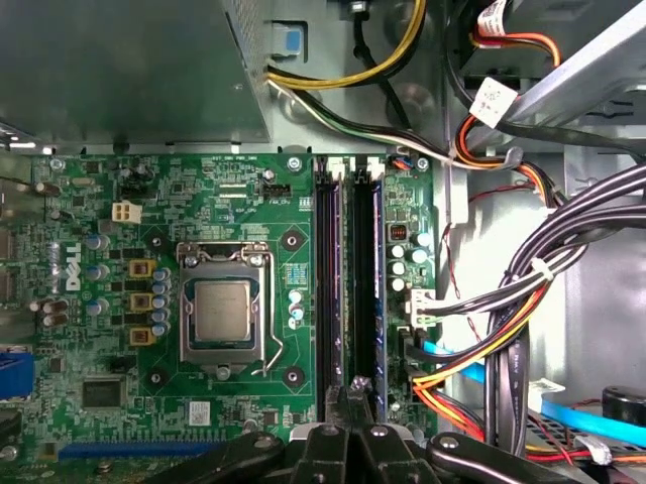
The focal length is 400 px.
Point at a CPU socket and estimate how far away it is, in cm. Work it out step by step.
Position in the image: (225, 276)
Endpoints: (225, 243), (227, 366)
Size in the image = sqrt((227 - 225)**2 + (366 - 243)**2) = 123 px
True size ~ 6.7 cm
Distance from the camera = focal length * true size / size in the image = 400 * 6.7 / 123 = 21.8 cm
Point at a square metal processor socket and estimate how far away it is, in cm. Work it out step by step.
Position in the image: (223, 301)
Endpoints: (222, 280), (222, 341)
Size in the image = 341 - 280 = 61 px
True size ~ 3.2 cm
Distance from the camera = focal length * true size / size in the image = 400 * 3.2 / 61 = 21.0 cm
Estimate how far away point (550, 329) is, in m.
0.24
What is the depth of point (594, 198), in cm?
16.5
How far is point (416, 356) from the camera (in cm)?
19.4
